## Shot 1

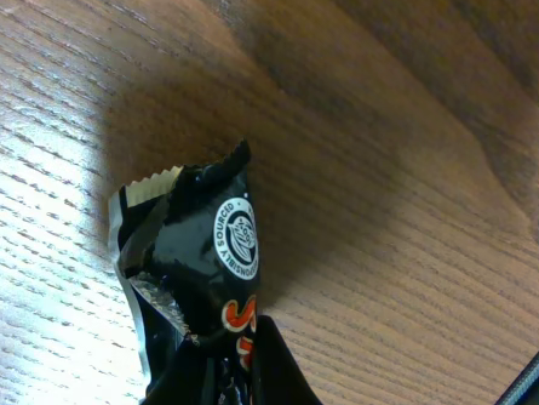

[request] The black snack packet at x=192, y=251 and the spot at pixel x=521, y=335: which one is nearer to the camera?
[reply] black snack packet at x=192, y=251
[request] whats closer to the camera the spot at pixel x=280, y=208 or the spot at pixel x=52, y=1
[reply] spot at pixel x=52, y=1
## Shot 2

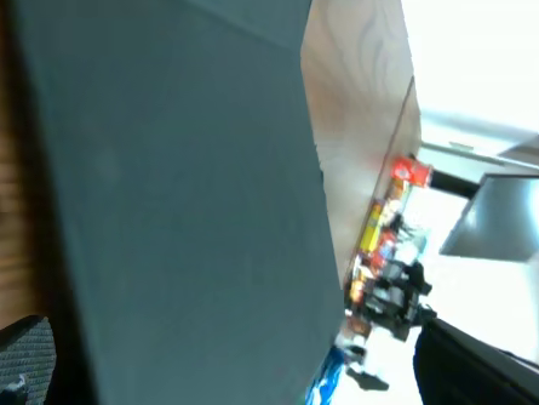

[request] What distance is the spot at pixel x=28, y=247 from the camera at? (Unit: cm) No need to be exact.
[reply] 12
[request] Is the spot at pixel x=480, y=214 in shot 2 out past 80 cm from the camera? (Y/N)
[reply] Y
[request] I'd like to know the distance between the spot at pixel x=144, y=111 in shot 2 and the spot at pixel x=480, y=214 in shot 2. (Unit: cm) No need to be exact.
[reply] 145
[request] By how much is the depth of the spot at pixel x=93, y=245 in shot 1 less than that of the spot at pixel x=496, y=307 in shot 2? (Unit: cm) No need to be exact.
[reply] 196
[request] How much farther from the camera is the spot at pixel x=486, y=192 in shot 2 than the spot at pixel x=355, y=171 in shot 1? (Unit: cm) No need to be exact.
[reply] 122
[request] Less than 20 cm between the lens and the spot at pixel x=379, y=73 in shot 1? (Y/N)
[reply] Y
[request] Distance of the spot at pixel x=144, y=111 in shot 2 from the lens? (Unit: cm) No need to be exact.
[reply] 14
